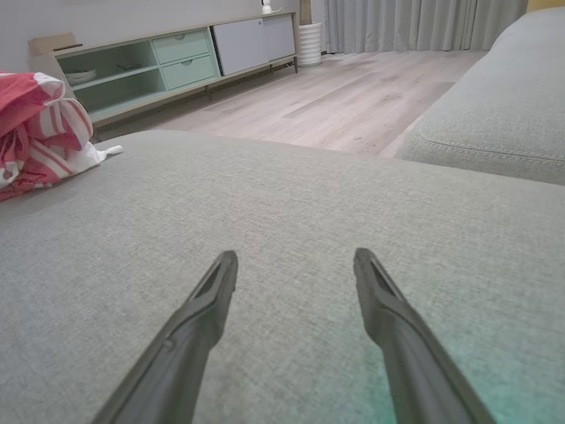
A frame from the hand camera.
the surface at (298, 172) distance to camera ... 24.1 cm
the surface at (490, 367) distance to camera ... 8.5 cm
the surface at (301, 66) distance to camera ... 302.3 cm
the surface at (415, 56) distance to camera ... 279.4 cm
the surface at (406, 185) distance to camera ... 19.9 cm
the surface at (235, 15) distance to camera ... 253.5 cm
